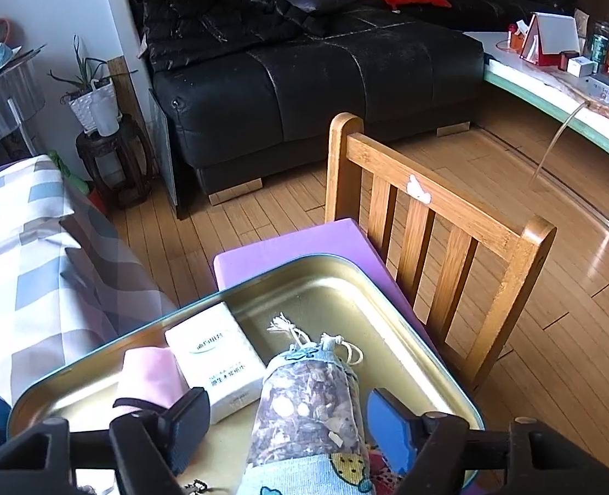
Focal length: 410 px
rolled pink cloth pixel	(149, 379)
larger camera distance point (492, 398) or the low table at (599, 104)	the low table at (599, 104)
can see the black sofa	Y
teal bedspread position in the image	not found
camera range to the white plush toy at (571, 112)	not visible
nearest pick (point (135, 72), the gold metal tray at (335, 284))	the gold metal tray at (335, 284)
